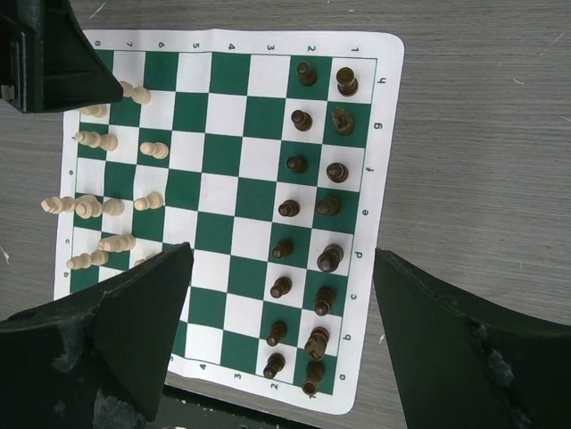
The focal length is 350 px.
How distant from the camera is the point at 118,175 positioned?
1.166 ft

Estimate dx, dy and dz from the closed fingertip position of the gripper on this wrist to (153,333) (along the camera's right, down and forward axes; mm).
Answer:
(-39, 20, -40)

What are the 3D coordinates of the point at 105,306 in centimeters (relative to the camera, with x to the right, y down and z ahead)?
(-4.3, 2.2, 8.3)

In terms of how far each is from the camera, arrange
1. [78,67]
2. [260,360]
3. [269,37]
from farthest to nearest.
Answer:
[260,360] > [269,37] > [78,67]

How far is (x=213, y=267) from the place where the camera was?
335 mm

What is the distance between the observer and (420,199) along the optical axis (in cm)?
28.7

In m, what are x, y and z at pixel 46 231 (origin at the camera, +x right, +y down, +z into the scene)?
(-0.267, 0.020, 0.385)

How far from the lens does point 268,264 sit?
32.2 cm

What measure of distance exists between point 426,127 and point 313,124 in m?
0.093

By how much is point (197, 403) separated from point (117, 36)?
37.8cm

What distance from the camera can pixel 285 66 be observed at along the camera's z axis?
307mm

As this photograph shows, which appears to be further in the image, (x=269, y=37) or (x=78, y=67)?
(x=269, y=37)

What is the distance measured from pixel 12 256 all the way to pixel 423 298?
468 mm

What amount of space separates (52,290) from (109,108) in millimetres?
212

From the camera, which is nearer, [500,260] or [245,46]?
[500,260]

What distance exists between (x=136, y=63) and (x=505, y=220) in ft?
1.187

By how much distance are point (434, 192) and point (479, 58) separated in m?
0.109

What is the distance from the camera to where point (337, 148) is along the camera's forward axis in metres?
0.300

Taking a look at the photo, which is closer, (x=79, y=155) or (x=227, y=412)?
(x=227, y=412)

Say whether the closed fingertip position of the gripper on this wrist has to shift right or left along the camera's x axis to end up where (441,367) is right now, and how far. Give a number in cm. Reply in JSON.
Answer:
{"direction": "right", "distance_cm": 4.1}

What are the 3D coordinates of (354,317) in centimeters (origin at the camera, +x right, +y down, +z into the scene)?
(5.9, 9.1, 30.6)

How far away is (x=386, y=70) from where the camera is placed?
28.7 cm

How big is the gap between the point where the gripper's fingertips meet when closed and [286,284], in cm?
16.8

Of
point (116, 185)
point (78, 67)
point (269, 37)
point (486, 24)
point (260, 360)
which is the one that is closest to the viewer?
point (78, 67)

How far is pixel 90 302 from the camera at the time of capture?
8.4 centimetres

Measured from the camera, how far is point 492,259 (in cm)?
27.7

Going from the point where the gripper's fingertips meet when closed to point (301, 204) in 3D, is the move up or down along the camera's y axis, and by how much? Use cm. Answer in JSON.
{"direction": "up", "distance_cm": 2.7}
